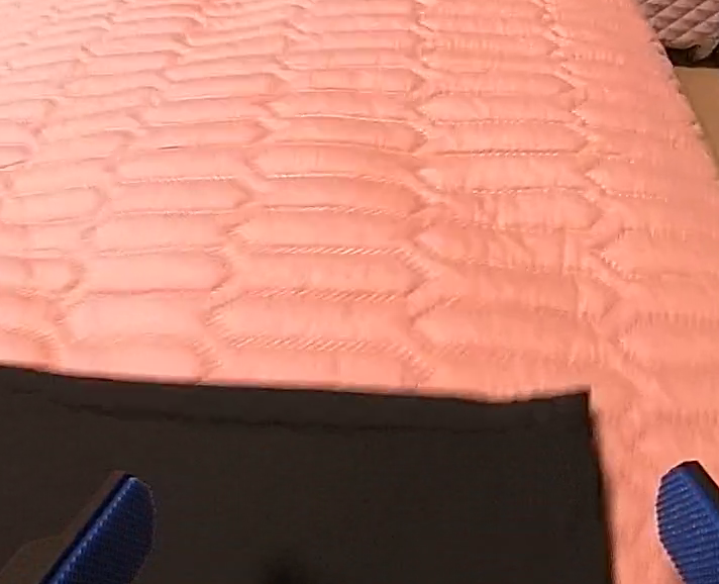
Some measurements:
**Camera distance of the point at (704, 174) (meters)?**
0.246 m.

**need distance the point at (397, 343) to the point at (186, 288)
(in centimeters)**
8.5 cm.

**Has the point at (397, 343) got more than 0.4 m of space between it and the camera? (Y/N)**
N.

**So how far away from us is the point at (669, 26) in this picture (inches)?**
41.8 in.

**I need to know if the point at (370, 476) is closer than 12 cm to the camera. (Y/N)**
N.

